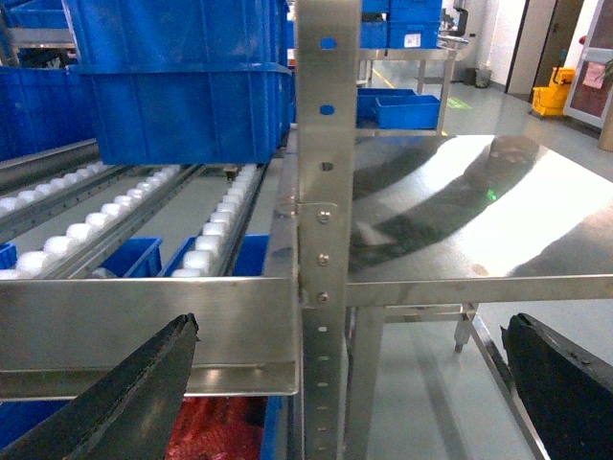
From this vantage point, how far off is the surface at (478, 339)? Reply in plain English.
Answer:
Somewhere near 121.0 cm.
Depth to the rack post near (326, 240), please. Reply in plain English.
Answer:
It's roughly 35.7 cm from the lens.
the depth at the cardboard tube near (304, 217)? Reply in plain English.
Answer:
I can't answer that: there isn't a cardboard tube in the photo.
